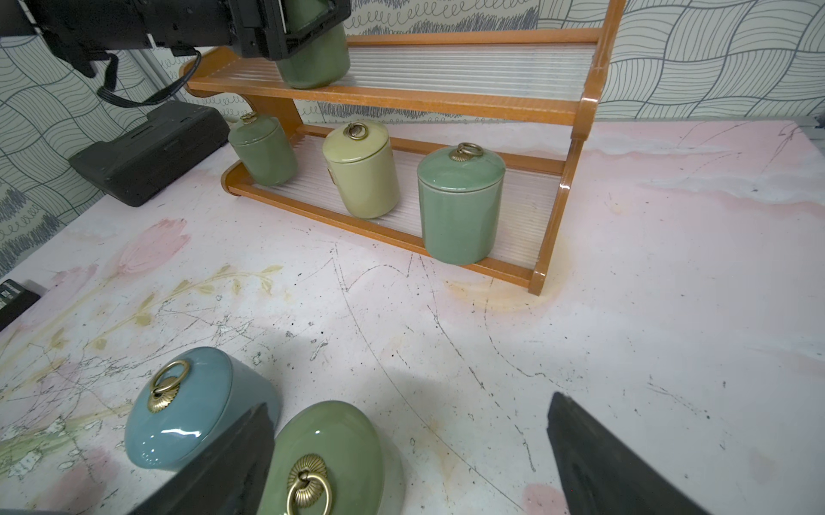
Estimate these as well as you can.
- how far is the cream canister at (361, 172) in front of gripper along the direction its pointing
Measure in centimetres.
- 26.3 cm
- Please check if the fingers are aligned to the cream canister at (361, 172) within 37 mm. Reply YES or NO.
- NO
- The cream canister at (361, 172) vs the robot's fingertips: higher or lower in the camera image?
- higher
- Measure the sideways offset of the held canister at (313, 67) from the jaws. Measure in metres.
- 0.095 m to the left
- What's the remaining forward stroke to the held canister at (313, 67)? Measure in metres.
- 0.260 m
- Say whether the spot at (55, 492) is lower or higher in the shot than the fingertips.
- lower
